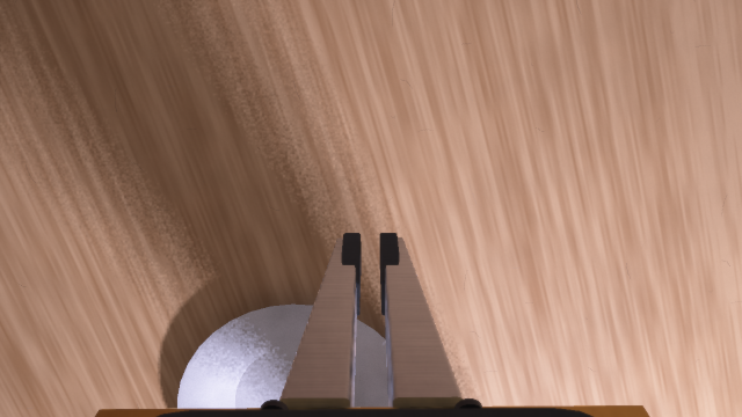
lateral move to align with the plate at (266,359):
left 7 centimetres
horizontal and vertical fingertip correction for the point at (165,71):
left 12 centimetres, then up 3 centimetres
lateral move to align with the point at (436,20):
right 4 centimetres
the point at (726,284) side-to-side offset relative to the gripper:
right 23 centimetres
